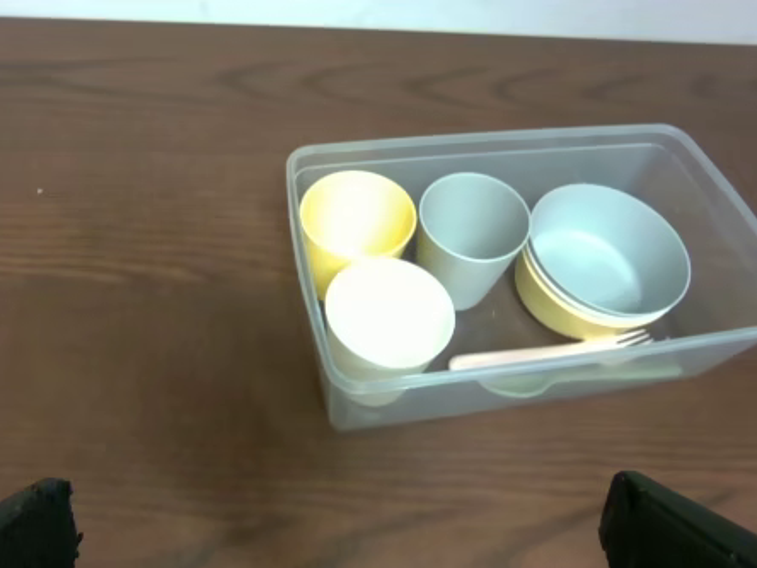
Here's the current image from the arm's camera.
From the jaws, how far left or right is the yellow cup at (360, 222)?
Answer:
Right 2.3 cm
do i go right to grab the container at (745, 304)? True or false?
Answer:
True
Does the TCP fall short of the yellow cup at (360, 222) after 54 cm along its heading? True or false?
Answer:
False
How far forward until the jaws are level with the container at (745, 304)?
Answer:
27.1 cm
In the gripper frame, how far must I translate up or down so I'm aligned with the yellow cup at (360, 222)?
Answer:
Down 5.1 cm
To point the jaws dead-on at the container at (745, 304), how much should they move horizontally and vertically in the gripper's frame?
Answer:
Right 28.8 cm / down 9.2 cm
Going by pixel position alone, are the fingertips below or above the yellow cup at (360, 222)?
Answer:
Below
